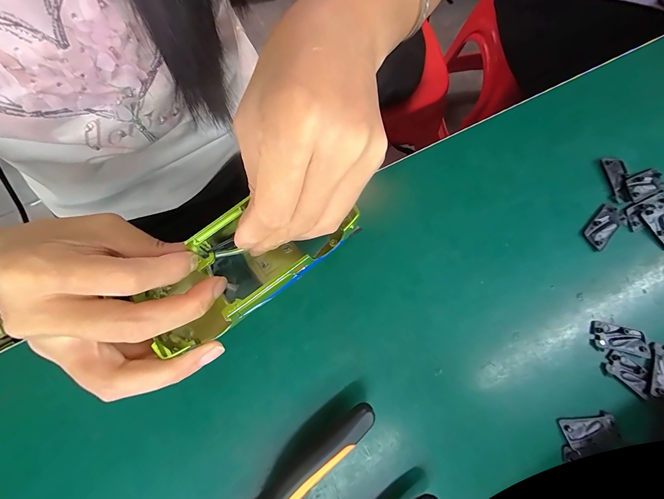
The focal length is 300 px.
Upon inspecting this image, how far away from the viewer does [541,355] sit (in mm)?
191

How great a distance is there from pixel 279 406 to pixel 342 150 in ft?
0.511

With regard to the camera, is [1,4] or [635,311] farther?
[635,311]

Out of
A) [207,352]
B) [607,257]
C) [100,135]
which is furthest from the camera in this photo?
[100,135]

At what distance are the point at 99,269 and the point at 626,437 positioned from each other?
30.3 centimetres

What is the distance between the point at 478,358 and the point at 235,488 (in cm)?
16.8

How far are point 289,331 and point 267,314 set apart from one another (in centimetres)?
1.8

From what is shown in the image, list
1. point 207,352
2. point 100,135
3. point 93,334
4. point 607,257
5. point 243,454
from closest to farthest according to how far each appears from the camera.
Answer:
point 93,334, point 207,352, point 243,454, point 607,257, point 100,135

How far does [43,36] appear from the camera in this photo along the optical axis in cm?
16.6

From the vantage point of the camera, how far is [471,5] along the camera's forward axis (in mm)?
660

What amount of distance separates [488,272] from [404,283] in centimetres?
5.7

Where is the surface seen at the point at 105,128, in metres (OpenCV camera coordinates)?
(-0.182, -0.097, 0.239)

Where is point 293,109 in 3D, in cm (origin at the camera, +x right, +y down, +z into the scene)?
(-1.4, -5.1, 10.8)

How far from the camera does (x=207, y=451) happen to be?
0.178 m

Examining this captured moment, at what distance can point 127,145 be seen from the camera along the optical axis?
0.262 meters

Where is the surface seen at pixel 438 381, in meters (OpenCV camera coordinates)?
(0.068, 0.084, 0.189)

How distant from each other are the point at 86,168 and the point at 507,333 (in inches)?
15.24

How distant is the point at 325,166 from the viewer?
124 millimetres

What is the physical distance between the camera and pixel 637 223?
8.15 inches

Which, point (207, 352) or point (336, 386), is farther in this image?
point (336, 386)

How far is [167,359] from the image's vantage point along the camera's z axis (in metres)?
0.152

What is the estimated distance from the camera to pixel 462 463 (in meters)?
0.180

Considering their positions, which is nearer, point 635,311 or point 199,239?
point 199,239
